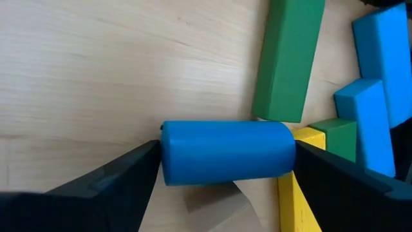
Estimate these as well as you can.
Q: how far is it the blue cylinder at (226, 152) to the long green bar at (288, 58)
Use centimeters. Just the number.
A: 5.7
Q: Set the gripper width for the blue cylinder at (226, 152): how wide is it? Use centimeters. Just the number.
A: 2.8
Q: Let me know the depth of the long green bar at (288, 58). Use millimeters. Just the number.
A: 104
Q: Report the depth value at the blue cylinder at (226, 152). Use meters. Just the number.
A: 0.091
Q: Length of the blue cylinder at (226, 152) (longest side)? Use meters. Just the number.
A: 0.062
